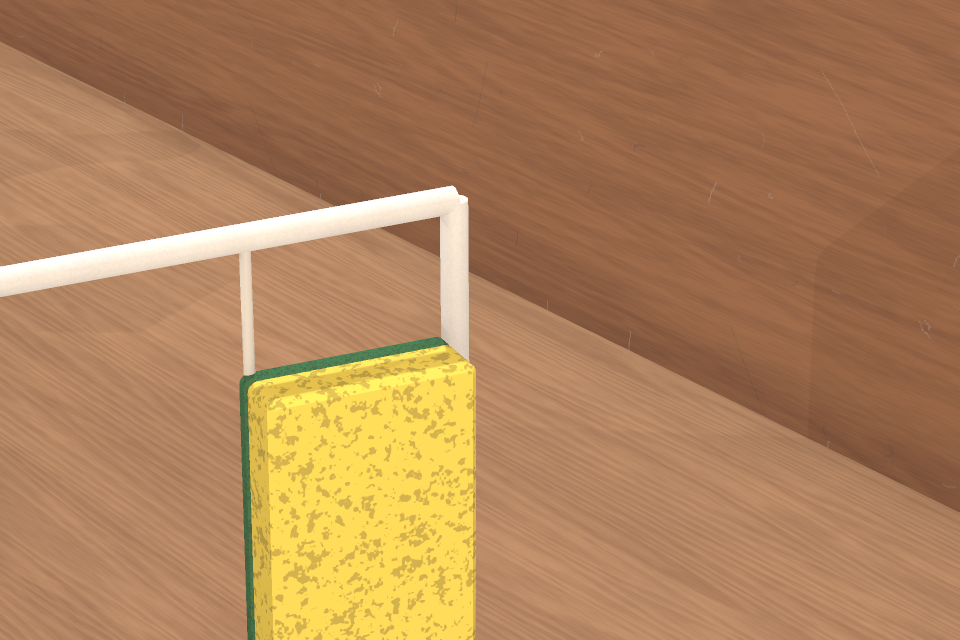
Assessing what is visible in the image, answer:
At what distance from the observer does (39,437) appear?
125.3cm

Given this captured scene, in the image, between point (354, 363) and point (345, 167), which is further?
point (345, 167)

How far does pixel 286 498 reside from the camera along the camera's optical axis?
929mm

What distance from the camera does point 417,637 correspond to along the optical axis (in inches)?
38.17

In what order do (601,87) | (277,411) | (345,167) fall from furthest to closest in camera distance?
1. (345,167)
2. (601,87)
3. (277,411)

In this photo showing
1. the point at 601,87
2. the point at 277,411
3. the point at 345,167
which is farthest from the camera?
the point at 345,167

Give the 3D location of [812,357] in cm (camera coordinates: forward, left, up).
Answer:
(123.4, -13.5, -1.5)

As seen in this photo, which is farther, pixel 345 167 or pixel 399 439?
pixel 345 167

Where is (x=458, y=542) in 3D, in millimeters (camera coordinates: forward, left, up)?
(963, 7, -70)

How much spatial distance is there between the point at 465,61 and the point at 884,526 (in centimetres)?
32.1

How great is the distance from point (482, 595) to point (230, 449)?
6.33 inches

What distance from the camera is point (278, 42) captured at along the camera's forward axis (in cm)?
149.2

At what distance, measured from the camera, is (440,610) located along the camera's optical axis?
970 millimetres

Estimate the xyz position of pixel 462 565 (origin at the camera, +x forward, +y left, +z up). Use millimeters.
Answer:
(967, 6, -78)

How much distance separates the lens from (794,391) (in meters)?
1.248

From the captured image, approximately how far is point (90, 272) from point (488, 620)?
10.86 inches

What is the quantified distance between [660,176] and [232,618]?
292mm

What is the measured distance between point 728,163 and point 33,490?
1.018 ft

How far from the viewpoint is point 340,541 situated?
3.094 ft

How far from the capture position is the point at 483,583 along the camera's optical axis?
113.7 centimetres

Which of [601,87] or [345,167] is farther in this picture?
[345,167]

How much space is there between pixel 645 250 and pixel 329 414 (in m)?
0.400

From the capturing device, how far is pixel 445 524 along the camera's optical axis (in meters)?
0.958
